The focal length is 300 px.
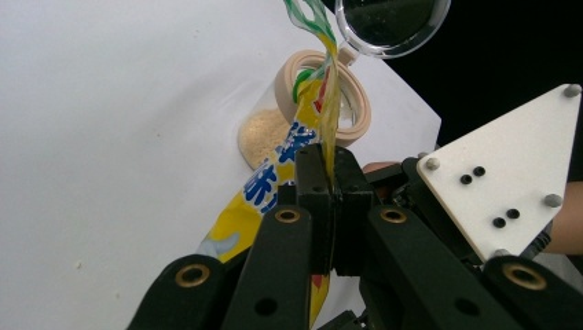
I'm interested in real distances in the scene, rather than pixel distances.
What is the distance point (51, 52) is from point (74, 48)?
0.052 ft

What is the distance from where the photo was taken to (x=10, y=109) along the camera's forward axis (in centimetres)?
19.6

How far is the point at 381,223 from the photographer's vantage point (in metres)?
0.072

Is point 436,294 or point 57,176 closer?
point 436,294

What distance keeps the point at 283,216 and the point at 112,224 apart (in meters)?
0.172

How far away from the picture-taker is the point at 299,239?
0.066 meters

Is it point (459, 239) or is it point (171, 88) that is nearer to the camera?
point (459, 239)

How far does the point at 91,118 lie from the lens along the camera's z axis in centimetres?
21.9

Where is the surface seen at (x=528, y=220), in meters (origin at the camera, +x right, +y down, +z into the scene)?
(0.102, 0.024, 0.127)

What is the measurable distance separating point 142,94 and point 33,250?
0.134 meters

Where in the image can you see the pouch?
[275, 182]

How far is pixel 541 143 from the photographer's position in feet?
0.437

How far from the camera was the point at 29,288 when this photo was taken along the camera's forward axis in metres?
0.166

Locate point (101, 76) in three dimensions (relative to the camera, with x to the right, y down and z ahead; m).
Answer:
(-0.151, -0.071, 0.235)

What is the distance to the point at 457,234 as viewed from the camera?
0.508 ft

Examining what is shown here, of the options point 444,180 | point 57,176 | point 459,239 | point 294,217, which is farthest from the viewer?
point 57,176

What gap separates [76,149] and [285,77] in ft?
0.504

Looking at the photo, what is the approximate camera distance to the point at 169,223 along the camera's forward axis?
217 mm
